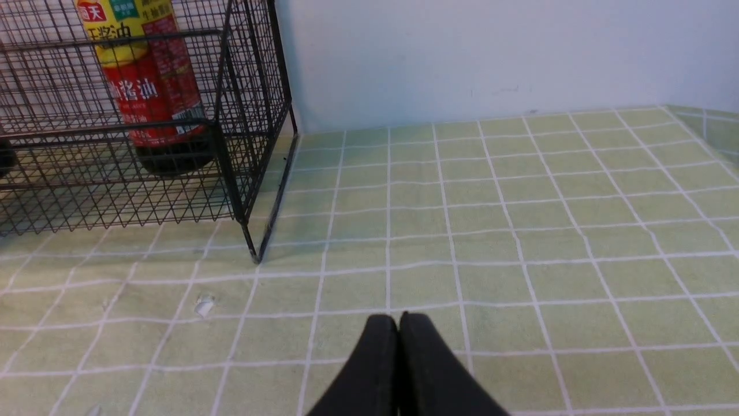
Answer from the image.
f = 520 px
Between the surface at (307, 96) and the surface at (422, 188), the one that lies farther from the camera is the surface at (307, 96).
Measured point to point, the surface at (165, 347) and the surface at (668, 302) are 0.327 m apart.
From the lens, the surface at (101, 209) is about 0.489 m away.
Measured from the camera, the surface at (499, 308) is 0.348 m away.
